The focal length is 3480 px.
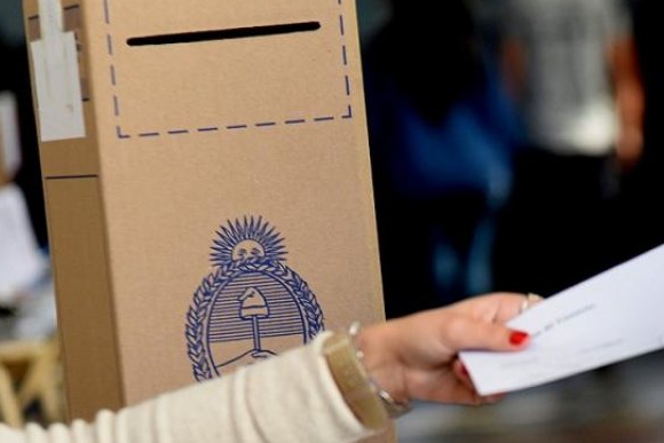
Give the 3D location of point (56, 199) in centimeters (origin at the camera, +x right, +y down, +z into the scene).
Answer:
(-29, -2, 365)

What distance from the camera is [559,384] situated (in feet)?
38.3

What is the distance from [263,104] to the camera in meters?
3.44

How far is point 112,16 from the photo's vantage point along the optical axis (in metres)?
3.38

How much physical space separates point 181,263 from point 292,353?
0.95 m

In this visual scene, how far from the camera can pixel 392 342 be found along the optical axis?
8.75 feet

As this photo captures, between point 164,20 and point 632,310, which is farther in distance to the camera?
point 164,20

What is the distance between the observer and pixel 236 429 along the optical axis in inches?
95.6

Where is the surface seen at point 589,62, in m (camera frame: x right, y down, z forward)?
(0.84, -0.52, 11.34)

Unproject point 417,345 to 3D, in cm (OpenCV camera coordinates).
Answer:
(7, 9, 266)

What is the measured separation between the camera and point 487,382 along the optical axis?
259cm

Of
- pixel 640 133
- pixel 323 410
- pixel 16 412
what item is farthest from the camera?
pixel 640 133

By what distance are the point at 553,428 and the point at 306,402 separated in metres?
7.98

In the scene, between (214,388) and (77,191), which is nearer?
(214,388)

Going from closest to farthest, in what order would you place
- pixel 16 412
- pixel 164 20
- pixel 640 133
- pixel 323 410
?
pixel 323 410 < pixel 164 20 < pixel 16 412 < pixel 640 133

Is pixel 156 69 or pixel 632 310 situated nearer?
pixel 632 310

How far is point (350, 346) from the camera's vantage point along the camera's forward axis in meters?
2.51

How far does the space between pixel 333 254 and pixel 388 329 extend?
0.80 m

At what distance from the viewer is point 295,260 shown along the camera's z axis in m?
3.49

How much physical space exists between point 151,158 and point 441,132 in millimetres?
7186

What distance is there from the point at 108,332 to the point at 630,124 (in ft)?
27.6

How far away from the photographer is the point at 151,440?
2.43 m

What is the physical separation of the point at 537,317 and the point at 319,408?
337 mm
